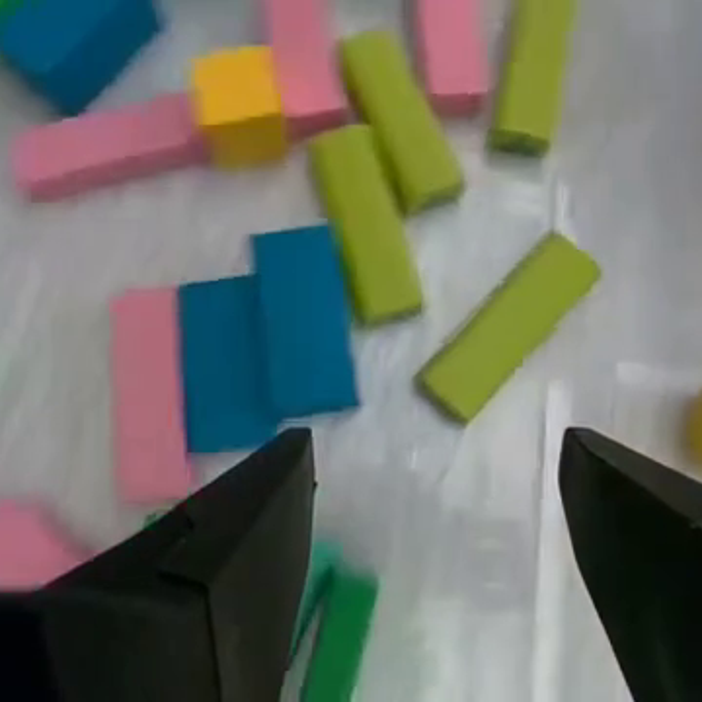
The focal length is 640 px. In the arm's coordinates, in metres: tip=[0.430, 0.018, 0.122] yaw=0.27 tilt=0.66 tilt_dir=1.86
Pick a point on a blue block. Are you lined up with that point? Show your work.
Blue block: at (233, 420)
Spot straight below the gripper: (408, 507)
Offset right in the image ≈ -0.061 m
Offset up in the image ≈ 0.028 m
Image right, in the arm's axes = (cos(yaw), sin(yaw)) = (cos(0.27), sin(0.27)) = (0.964, 0.267)
Image up, in the arm's axes = (-sin(yaw), cos(yaw)) = (-0.267, 0.964)
Move = offset right × image right + offset up × image up = -0.061 × (0.964, 0.267) + 0.028 × (-0.267, 0.964) = (-0.066, 0.011) m
Target = tip + move = (0.430, 0.018) + (-0.066, 0.011) = (0.364, 0.029) m
Distance to move = √((-0.066)² + 0.011²) = 0.067 m
Lined up (within 0.02 m)? 0.067 ≥ 0.02, so no
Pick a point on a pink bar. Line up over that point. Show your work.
Pink bar: at (151, 445)
Spot straight below the gripper: (408, 507)
Offset right in the image ≈ -0.088 m
Offset up in the image ≈ 0.019 m
Image right, in the arm's axes = (cos(yaw), sin(yaw)) = (cos(0.27), sin(0.27)) = (0.964, 0.267)
Image up, in the arm's axes = (-sin(yaw), cos(yaw)) = (-0.267, 0.964)
Move = offset right × image right + offset up × image up = -0.088 × (0.964, 0.267) + 0.019 × (-0.267, 0.964) = (-0.090, -0.005) m
Target = tip + move = (0.430, 0.018) + (-0.090, -0.005) = (0.340, 0.013) m
Distance to move = √((-0.090)² + (-0.005)²) = 0.090 m
Lined up to begin with (within 0.02 m)? 0.090 ≥ 0.02, so no
